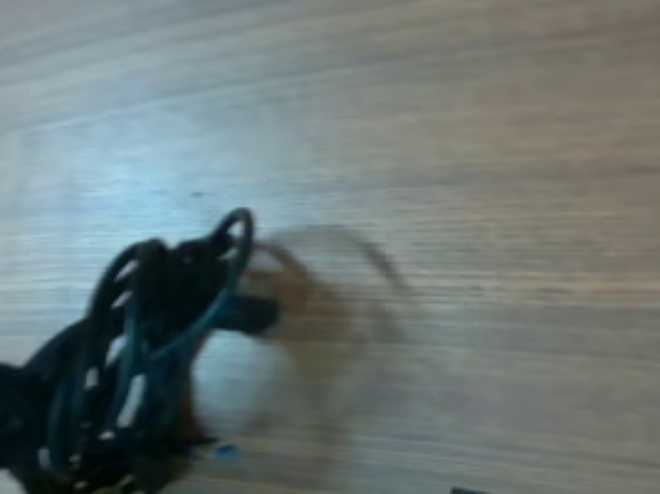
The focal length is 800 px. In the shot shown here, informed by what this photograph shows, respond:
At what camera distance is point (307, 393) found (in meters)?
0.356

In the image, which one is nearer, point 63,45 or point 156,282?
point 156,282

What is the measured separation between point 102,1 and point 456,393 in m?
0.298

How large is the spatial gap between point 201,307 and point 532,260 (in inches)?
5.40

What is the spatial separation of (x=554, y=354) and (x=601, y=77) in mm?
114

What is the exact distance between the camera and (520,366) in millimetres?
321

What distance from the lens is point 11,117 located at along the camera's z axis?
1.533ft

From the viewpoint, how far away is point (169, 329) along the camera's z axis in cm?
32.8

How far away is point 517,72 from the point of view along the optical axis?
0.344 meters

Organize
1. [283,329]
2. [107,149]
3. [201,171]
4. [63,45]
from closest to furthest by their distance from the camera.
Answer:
1. [283,329]
2. [201,171]
3. [107,149]
4. [63,45]

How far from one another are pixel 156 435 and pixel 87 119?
0.188 metres

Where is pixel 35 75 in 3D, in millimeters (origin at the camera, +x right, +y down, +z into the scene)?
(-174, -102, 465)

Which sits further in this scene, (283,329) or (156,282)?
(283,329)

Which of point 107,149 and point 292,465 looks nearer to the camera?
point 292,465

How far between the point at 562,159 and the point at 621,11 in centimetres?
6.6

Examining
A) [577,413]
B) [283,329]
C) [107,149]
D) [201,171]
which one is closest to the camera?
[577,413]

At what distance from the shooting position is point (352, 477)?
341 mm

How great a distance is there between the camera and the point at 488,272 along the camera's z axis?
1.093 ft

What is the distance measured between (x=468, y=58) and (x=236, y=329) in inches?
6.31

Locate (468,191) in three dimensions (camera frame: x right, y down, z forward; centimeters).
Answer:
(5.8, -2.4, 34.3)

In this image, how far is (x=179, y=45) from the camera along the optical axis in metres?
0.424

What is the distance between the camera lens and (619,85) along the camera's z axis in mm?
325

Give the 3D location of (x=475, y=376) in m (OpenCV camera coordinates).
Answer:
(0.059, 0.052, 0.328)
